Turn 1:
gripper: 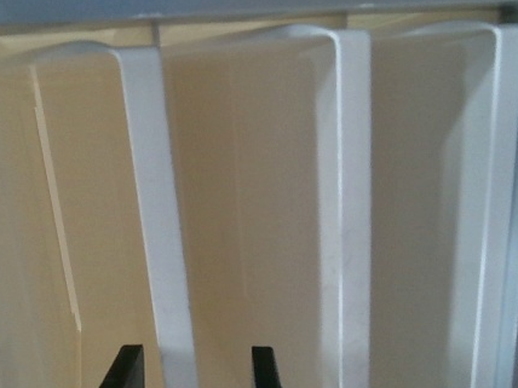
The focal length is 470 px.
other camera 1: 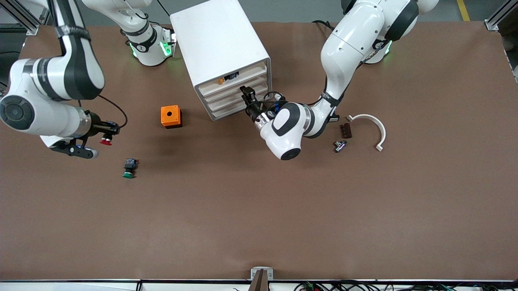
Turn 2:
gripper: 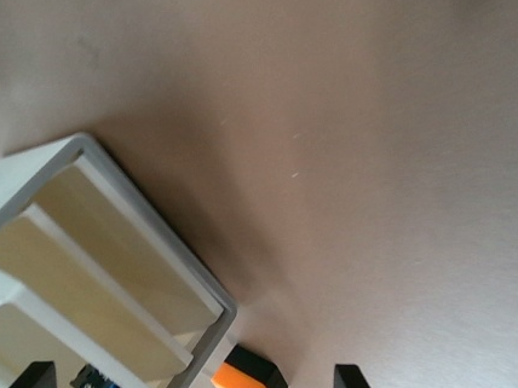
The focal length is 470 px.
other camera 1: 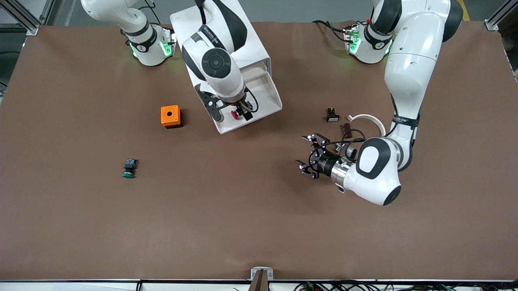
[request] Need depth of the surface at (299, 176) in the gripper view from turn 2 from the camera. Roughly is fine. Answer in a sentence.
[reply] I'd estimate 312 mm.
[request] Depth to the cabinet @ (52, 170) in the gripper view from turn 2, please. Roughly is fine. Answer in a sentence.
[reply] The depth is 410 mm.
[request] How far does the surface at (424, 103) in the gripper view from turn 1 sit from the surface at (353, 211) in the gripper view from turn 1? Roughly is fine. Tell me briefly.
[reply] Close to 85 mm.
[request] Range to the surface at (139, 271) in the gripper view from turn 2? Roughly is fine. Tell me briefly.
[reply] Close to 578 mm.
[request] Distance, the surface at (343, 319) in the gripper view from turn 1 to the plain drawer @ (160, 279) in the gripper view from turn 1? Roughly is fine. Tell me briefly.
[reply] About 72 mm apart.
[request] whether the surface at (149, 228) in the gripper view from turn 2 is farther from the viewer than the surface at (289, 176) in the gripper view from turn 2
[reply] Yes.
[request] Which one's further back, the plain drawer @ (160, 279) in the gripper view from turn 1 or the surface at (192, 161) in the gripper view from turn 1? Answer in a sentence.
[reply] That's the surface at (192, 161) in the gripper view from turn 1.
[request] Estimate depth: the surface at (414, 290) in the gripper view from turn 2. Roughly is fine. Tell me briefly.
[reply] 330 mm.
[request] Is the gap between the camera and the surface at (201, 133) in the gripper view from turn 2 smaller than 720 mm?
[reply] Yes.
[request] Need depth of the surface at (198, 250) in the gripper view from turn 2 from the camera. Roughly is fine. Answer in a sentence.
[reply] Its depth is about 512 mm.
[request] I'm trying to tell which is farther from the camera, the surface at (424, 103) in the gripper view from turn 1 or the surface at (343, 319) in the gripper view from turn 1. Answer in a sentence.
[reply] The surface at (424, 103) in the gripper view from turn 1 is the more distant one.
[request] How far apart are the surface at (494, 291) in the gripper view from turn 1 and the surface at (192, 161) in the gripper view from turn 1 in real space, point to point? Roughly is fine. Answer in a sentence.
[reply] The distance is about 176 mm.
